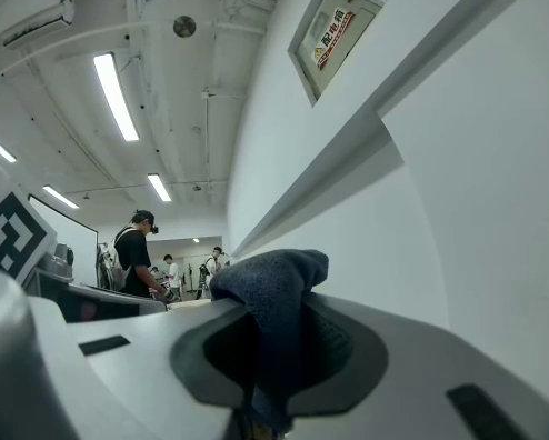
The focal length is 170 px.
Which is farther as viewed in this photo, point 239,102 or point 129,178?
point 129,178

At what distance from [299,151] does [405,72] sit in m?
0.529

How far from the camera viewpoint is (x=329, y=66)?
0.520m

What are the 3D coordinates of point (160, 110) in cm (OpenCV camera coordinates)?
(-171.7, -159.1, 194.8)

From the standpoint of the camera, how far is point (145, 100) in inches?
67.29

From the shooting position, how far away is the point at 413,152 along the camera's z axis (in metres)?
0.321

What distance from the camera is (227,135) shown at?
252.9 centimetres

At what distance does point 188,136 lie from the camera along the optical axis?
2.565 m

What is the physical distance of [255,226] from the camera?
1686 mm

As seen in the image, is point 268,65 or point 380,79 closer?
point 380,79

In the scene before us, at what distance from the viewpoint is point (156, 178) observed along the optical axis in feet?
9.732

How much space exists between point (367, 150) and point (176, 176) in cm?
407.9

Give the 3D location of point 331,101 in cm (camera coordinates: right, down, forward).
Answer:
(19.7, -41.3, 48.8)

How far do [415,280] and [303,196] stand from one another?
75.7 cm

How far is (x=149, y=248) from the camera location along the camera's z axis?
513.9 centimetres

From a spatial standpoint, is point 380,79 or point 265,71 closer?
point 380,79

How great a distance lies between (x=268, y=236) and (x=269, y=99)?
132.3cm
